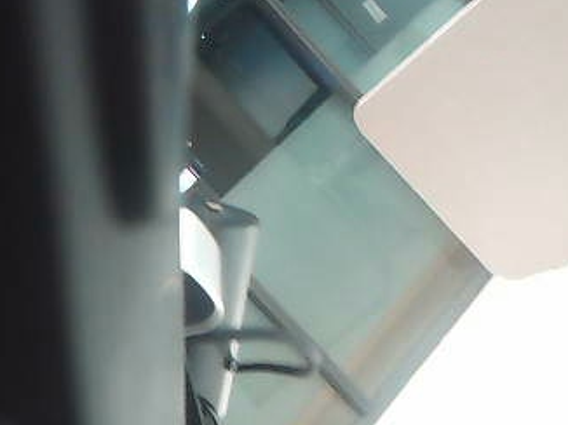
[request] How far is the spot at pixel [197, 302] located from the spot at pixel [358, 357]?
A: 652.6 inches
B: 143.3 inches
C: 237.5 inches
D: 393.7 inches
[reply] B
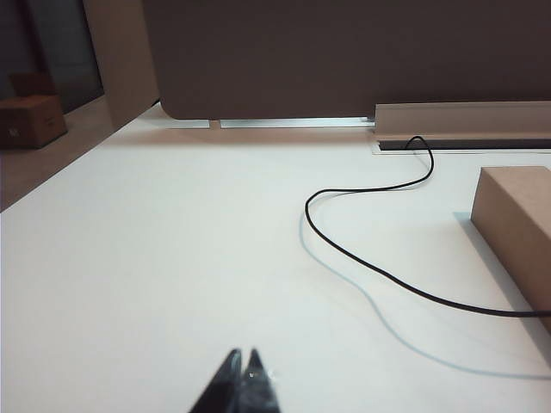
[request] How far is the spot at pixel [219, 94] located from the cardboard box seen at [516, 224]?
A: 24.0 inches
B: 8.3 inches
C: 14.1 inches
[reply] A
